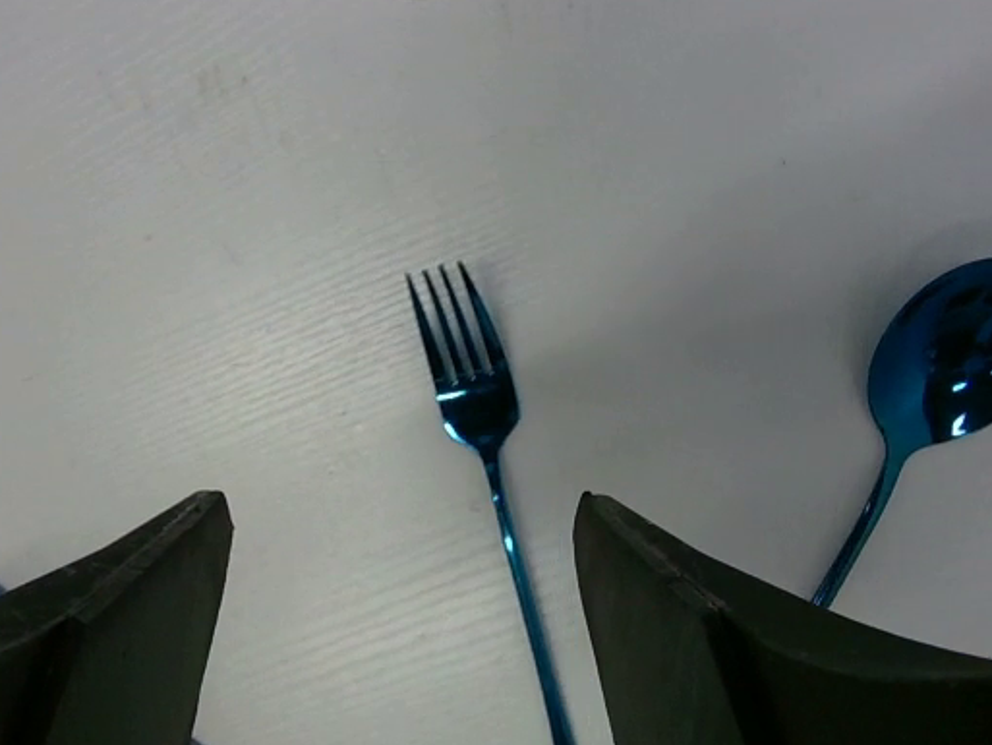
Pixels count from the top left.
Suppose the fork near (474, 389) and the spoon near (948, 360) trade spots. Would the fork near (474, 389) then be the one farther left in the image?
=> no
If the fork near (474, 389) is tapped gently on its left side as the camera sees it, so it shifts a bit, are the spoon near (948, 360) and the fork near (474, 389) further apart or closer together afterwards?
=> closer together
